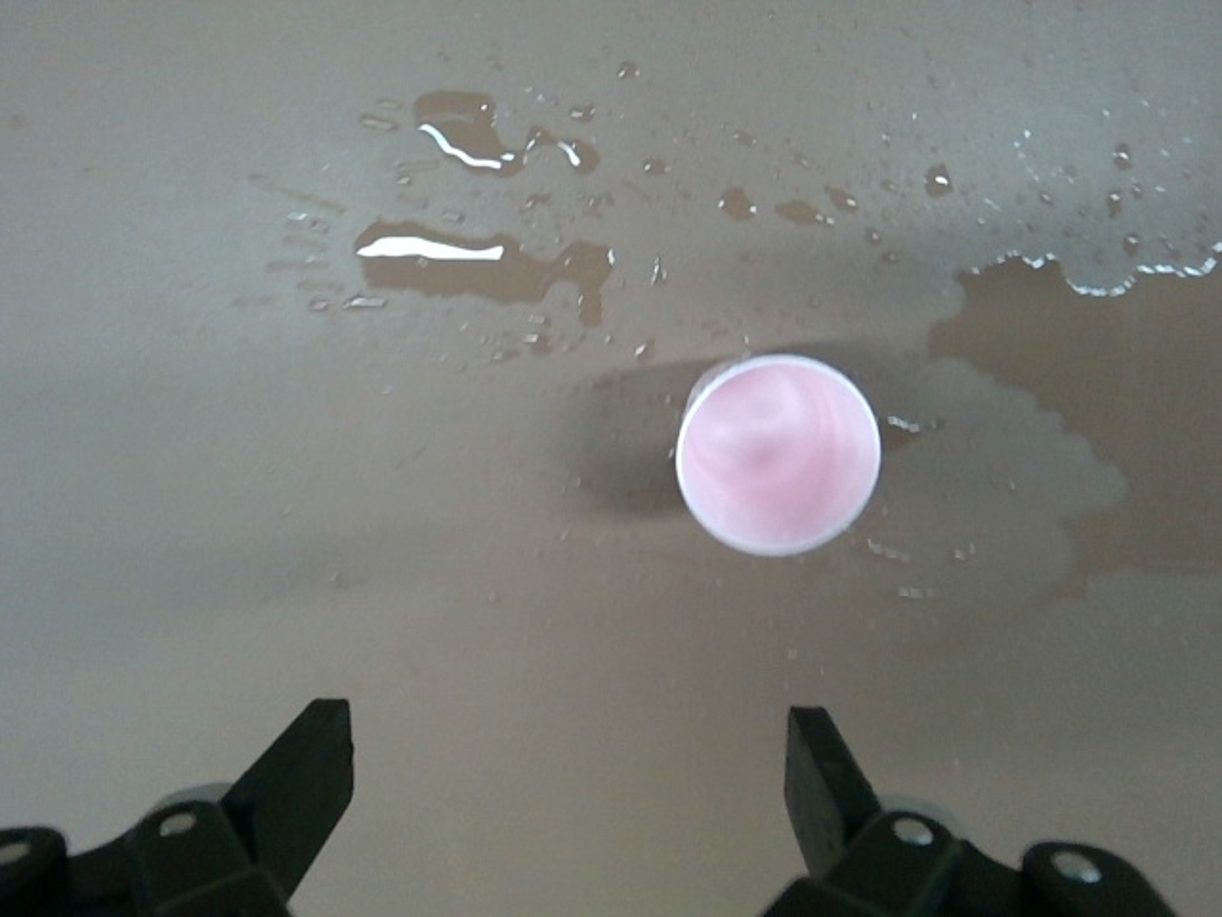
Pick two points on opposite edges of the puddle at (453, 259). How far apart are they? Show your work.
Actual size ≈ 11.4 cm
Edges: (356, 242), (600, 286)
Size in the image = √((600 − 356)² + (286 − 242)²) = 248 px
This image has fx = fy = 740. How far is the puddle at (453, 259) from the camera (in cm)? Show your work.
Depth = focal length × actual size ÷ size in the image = 740 × 11.4 ÷ 248 = 34.0 cm
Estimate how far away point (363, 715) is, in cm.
41.0
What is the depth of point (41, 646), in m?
0.400
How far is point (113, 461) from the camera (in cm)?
37.0
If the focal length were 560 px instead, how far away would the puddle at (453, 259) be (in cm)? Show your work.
Depth = focal length × actual size ÷ size in the image = 560 × 11.4 ÷ 248 = 25.7 cm
